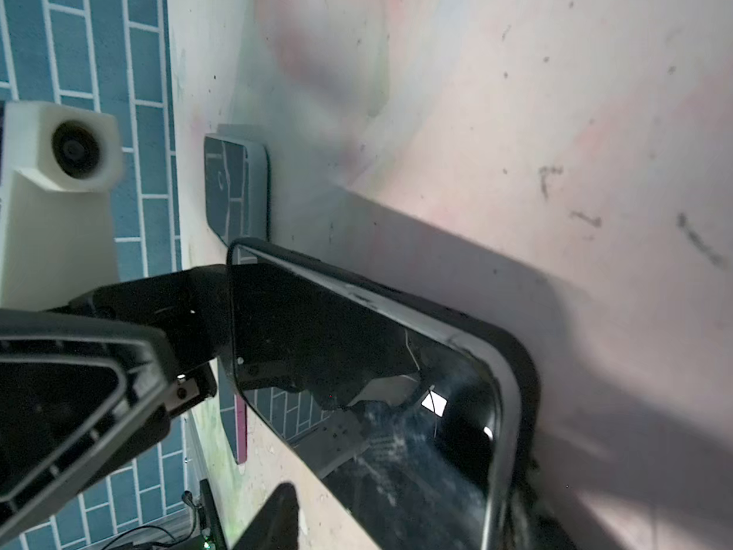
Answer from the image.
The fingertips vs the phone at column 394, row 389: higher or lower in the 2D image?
lower

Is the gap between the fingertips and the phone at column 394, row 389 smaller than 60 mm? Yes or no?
yes

